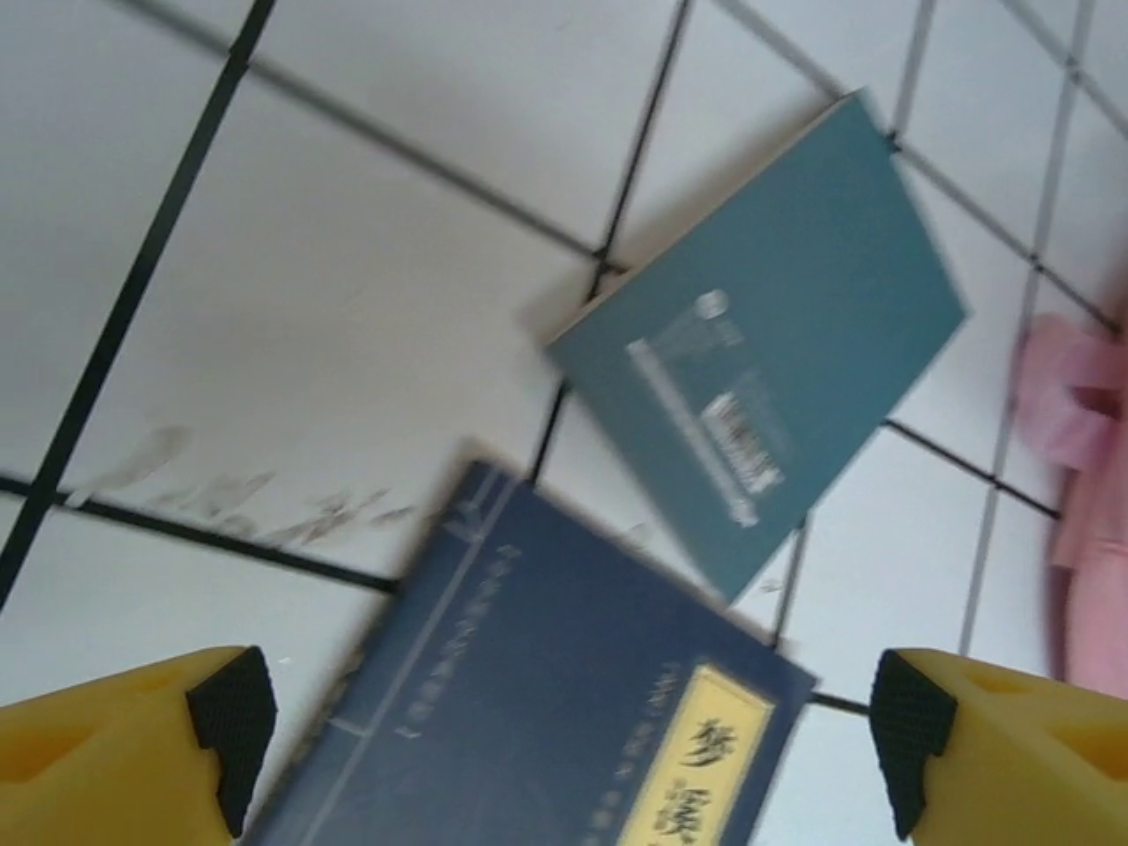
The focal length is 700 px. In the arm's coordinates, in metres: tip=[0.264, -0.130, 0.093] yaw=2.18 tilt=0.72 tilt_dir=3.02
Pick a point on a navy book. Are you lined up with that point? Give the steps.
Navy book: at (531, 690)
Where the gripper would land, going straight down: (397, 589)
Offset right in the image ≈ 0.034 m
Offset up in the image ≈ -0.027 m
Image right, in the arm's axes = (cos(yaw), sin(yaw)) = (cos(2.18), sin(2.18)) = (-0.572, 0.820)
Image up, in the arm's axes = (-sin(yaw), cos(yaw)) = (-0.820, -0.572)
Move = offset right * image right + offset up * image up = 0.034 * (-0.572, 0.820) + (-0.027) * (-0.820, -0.572) = (0.003, 0.043) m
New position = tip + move = (0.264, -0.130) + (0.003, 0.043) = (0.267, -0.087) m
Distance to move = sqrt(0.003^2 + 0.043^2) = 0.043 m
Lined up (within 0.02 m)? 0.043 >= 0.02, so no
